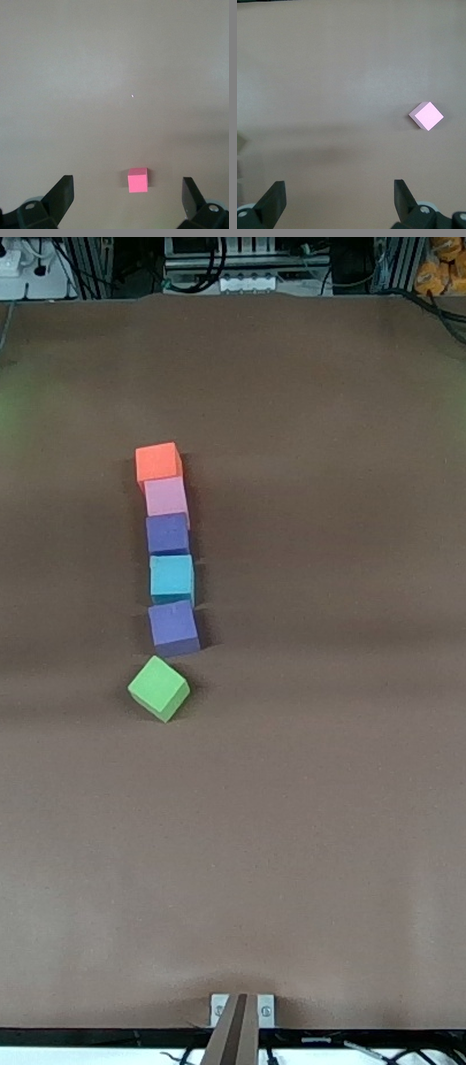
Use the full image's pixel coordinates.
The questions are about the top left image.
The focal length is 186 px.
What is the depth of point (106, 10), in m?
0.585
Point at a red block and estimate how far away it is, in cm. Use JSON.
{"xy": [138, 180], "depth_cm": 60.0}
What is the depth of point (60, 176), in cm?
67.1
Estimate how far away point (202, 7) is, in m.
0.570
